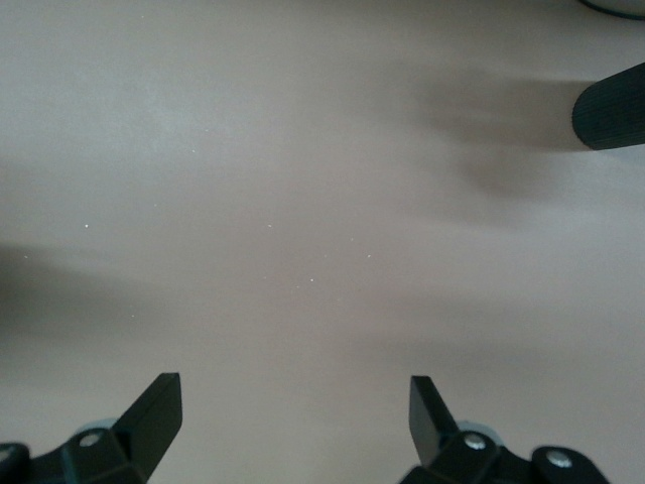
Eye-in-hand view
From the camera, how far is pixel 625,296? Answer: Close to 0.587 meters.
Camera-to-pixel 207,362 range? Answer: Its depth is about 0.592 meters.
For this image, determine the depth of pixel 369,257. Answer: Somewhere near 0.574 meters.
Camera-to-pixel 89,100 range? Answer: I'd say 0.538 meters.
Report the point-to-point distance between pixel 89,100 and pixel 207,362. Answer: About 0.412 meters.
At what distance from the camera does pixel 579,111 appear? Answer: Pixel 579,111 sits about 0.536 meters away.
